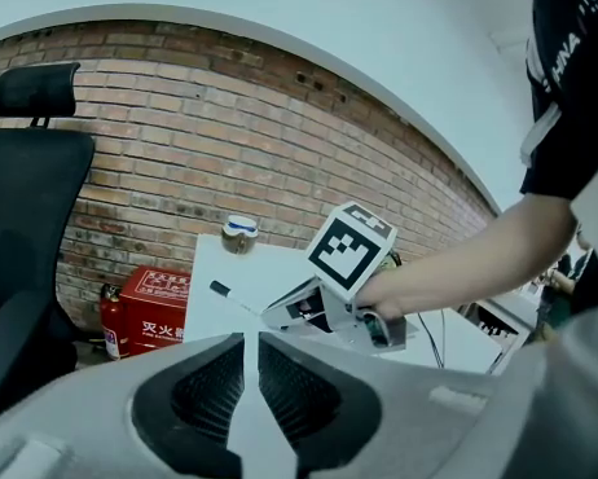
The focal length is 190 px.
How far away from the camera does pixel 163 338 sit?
0.523 metres

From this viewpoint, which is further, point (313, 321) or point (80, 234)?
point (80, 234)

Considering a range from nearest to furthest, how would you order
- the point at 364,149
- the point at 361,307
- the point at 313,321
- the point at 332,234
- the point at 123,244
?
the point at 332,234, the point at 361,307, the point at 313,321, the point at 123,244, the point at 364,149

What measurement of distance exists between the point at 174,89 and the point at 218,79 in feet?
0.515

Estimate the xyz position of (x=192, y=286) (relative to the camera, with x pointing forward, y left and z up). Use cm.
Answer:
(29.4, 17.8, -8.3)

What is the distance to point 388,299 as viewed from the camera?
8.48 inches

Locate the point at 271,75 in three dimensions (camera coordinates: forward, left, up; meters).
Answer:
(0.587, 0.071, 0.599)

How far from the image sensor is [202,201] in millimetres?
630

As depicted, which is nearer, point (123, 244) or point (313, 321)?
point (313, 321)

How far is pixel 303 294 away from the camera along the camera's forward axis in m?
0.228

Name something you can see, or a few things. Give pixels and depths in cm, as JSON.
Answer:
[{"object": "marker", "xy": [228, 294], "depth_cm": 31.4}]

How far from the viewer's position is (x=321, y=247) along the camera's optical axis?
0.648 feet

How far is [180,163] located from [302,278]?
547 mm

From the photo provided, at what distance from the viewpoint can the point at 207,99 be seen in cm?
52.9

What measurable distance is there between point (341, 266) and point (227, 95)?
2.275ft

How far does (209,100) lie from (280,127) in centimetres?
27.2

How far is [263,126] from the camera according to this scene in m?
0.638

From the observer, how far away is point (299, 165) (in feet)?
2.425
